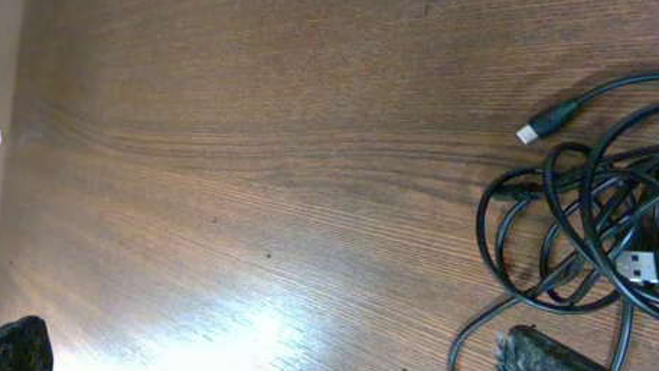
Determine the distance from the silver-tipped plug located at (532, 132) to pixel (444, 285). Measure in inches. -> 3.5 in
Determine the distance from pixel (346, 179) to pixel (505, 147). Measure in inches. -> 3.8 in
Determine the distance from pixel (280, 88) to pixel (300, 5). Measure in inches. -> 2.4 in
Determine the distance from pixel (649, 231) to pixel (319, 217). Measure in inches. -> 6.8 in
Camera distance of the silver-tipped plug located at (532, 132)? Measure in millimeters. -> 229 mm
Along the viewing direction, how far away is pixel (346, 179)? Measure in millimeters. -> 298 mm
